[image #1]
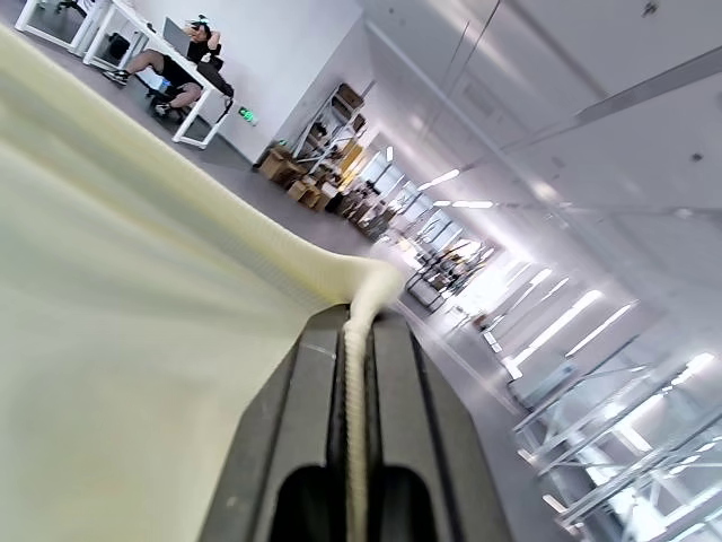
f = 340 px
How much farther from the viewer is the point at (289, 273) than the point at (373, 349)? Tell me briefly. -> Just about 22 mm.
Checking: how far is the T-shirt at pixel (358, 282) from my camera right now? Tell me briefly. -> Looks like 91 mm.
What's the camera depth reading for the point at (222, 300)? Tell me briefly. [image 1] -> Looks like 111 mm.
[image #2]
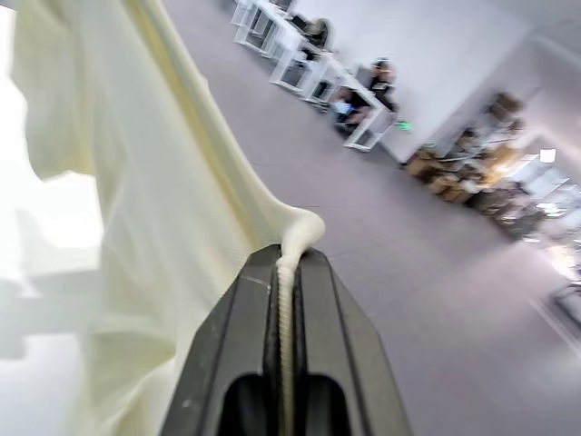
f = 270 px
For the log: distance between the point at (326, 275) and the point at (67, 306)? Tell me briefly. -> Around 329 mm, point to point.
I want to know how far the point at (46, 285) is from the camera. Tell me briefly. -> It's 287 mm away.
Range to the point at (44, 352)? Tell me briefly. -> The point at (44, 352) sits about 252 mm away.
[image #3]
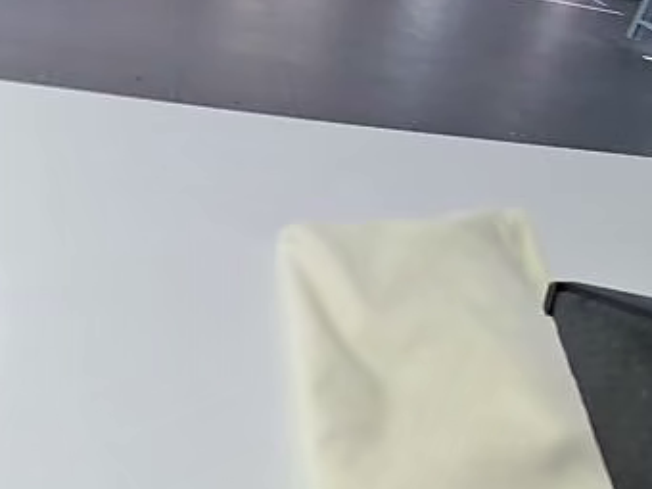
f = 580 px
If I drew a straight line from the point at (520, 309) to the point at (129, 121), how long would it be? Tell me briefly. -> Looks like 302 mm.
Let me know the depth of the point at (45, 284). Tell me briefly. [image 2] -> Its depth is about 287 mm.
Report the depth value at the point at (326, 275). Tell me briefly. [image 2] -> Around 69 mm.
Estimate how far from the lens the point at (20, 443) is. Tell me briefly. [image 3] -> 213 mm from the camera.
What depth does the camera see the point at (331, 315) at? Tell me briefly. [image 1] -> The depth is 80 mm.
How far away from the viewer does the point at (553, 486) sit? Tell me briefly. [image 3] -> Roughly 259 mm.
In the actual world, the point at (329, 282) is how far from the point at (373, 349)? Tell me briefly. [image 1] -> The distance is about 30 mm.
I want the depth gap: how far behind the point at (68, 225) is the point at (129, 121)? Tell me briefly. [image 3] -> Around 107 mm, I think.
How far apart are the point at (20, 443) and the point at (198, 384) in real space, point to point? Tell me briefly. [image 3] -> Roughly 75 mm.
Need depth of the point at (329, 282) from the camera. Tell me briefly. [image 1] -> Looks like 93 mm.
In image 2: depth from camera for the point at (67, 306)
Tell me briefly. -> The point at (67, 306) sits about 285 mm away.
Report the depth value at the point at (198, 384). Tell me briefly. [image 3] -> Somewhere near 256 mm.
